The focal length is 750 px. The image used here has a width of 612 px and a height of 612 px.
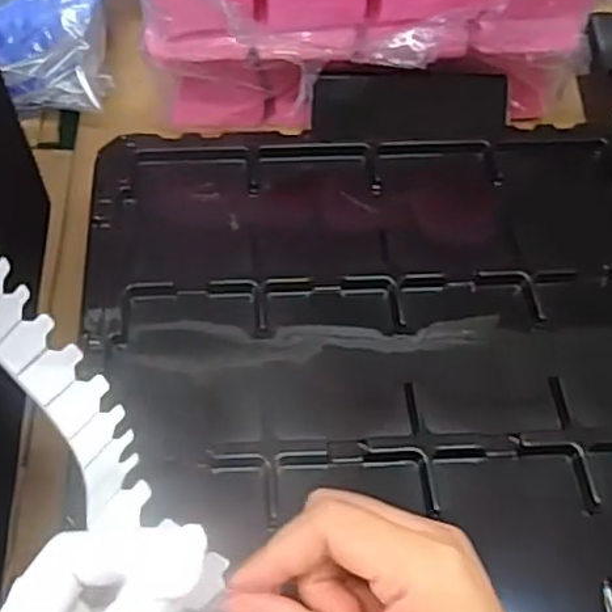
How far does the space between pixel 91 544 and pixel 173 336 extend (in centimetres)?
17.0

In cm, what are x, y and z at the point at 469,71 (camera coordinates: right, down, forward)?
(13.8, -19.9, 62.5)

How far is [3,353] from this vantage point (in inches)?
13.08

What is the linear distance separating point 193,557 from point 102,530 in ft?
0.135

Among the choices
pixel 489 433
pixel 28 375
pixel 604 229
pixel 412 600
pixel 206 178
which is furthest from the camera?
pixel 206 178

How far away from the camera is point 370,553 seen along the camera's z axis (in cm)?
27.7

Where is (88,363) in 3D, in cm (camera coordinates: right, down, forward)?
(-12.4, 3.2, 42.2)

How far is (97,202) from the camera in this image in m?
0.480

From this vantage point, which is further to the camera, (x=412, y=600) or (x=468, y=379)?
(x=468, y=379)

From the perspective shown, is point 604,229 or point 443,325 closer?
point 443,325

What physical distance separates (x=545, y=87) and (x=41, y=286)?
1.412 ft

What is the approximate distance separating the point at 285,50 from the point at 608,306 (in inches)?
10.56

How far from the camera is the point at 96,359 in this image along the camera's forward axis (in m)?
0.425

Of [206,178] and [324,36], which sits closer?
[324,36]

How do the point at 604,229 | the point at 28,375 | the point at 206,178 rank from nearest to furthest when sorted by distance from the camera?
the point at 28,375, the point at 604,229, the point at 206,178

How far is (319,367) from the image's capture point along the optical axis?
0.446m

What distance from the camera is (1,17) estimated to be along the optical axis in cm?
58.5

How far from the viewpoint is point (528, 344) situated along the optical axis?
0.451 metres

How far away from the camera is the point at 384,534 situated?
27.8cm

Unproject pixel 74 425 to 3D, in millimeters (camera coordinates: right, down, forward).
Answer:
(-107, 54, 345)

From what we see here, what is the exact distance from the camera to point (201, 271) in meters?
0.614

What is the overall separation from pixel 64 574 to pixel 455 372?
0.244 m

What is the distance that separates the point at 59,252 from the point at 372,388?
27.7 cm
